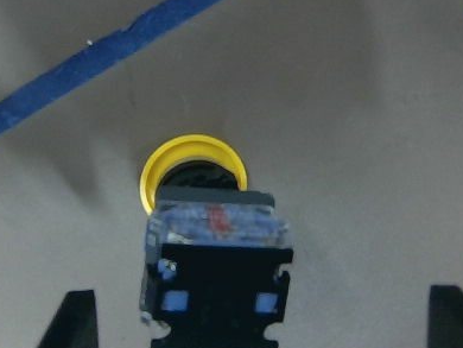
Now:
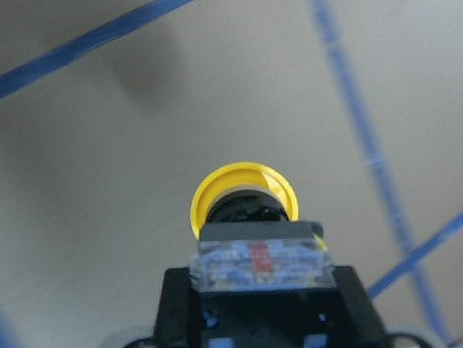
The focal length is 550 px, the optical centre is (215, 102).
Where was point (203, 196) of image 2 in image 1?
moved
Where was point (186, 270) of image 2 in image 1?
on the gripper
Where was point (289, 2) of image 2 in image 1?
out of view
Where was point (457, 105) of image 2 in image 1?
out of view
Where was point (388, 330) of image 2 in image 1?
on the gripper
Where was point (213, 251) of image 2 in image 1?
moved
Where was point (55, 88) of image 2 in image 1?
out of view
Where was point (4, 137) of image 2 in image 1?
out of view
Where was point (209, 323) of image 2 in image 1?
moved
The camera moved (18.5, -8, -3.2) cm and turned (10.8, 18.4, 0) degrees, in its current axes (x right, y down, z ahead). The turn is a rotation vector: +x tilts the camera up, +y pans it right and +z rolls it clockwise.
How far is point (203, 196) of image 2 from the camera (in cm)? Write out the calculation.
Same point in image 1: it moved, so can't triangulate
Depth ≈ 19.7 cm
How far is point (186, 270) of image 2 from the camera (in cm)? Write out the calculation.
Same point in image 1: it moves with the camera, so can't triangulate
Depth ≈ 15.4 cm
